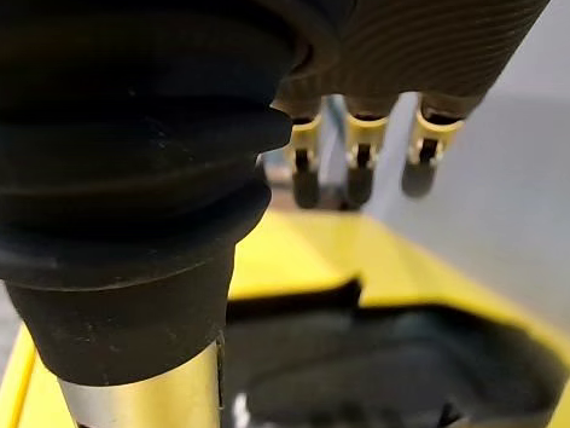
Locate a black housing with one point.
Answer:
[394, 394]

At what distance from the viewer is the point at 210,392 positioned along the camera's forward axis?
0.08m

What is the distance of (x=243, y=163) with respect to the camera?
0.06 metres

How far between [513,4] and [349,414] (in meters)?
0.24

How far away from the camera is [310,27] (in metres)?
0.06

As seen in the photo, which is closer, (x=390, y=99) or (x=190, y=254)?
(x=190, y=254)

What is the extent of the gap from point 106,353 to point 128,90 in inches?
1.64

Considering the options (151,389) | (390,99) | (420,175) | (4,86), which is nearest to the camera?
(4,86)

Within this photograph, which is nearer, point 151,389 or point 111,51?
point 111,51

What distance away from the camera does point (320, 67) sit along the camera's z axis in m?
0.07

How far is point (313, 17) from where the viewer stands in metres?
0.06

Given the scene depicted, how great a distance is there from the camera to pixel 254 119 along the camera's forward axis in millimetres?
58

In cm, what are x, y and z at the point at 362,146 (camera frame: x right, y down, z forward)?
(3.2, -2.7, 15.1)

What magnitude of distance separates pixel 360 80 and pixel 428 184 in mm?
89

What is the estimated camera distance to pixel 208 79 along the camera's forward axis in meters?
0.05

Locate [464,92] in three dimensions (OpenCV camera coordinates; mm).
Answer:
(42, -28, 85)

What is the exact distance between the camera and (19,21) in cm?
4.3

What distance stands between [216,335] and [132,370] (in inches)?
0.64
